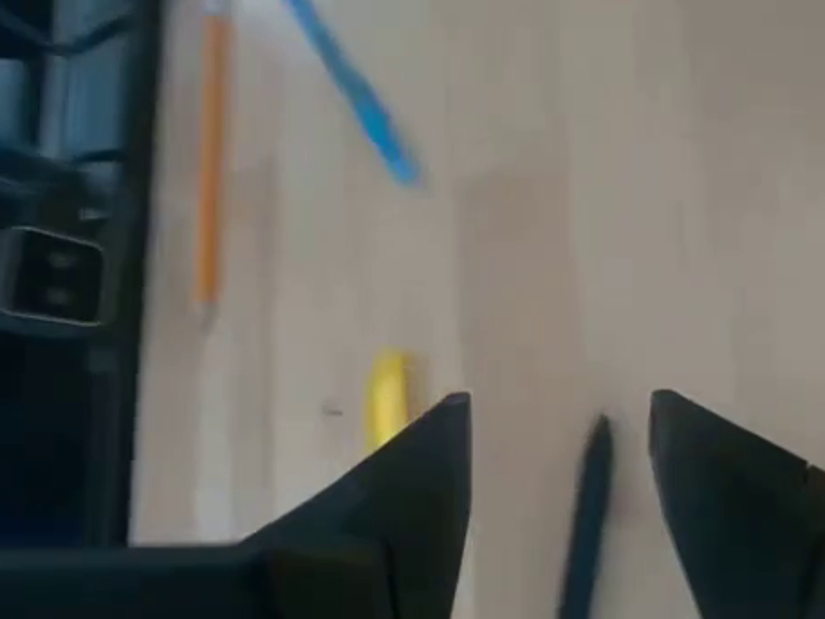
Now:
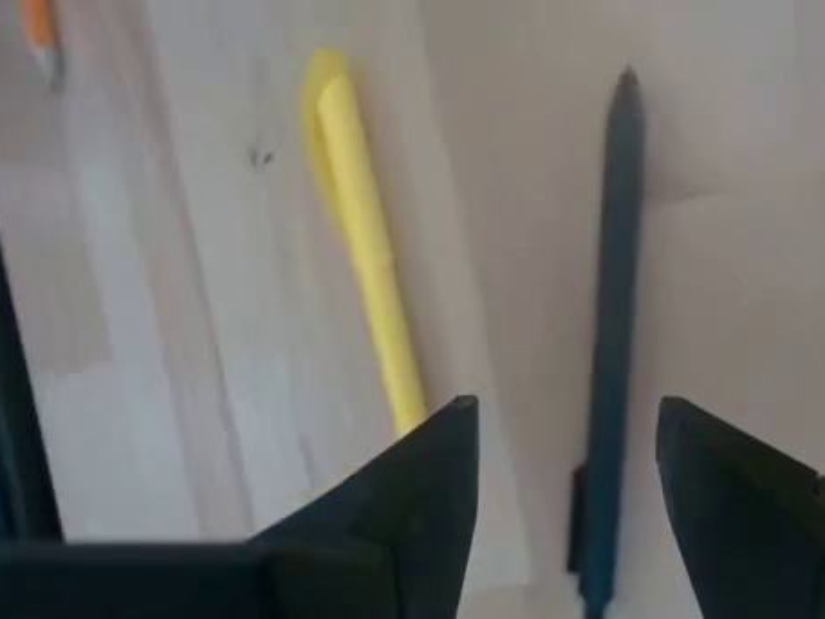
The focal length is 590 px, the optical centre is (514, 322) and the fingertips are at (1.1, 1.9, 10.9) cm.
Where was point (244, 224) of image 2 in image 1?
[309, 458]
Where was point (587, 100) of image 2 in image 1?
[575, 416]
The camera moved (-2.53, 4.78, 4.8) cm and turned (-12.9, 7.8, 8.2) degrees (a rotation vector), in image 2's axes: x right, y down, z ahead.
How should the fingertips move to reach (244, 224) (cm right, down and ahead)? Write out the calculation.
Same point in image 1: (309, 458)
Lens distortion: small
With the camera's turn undone = (309, 458) rotated by (12.9, -7.8, -8.2) degrees = (235, 361)
Shift in y = 361 − 224 = 137 px
Pixels from centre = 361 − 322 = 39 px
Depth = (focal length × move down − pixels from centre × move ahead) ÷ shift = (590 × 4.78 − 39 × 4.8) ÷ 137 = (2820.2 − 187.2) ÷ 137 = 2633 ÷ 137 = 19.2 cm
Right of the camera = (x − centre x) × depth ÷ focal length = (244 − 514) × 19.2 ÷ 590 = -8.8 cm
Down from the camera = (y − centre y) × depth ÷ focal length = (224 − 322) × 19.2 ÷ 590 = -3.2 cm
From the fingertips = (right, down, depth) − fingertips = (-8.8, -3.2, 19.2) − (1.1, 1.9, 10.9) = (-9.9, -5.1, 8.3) cm
Between the fingers? no
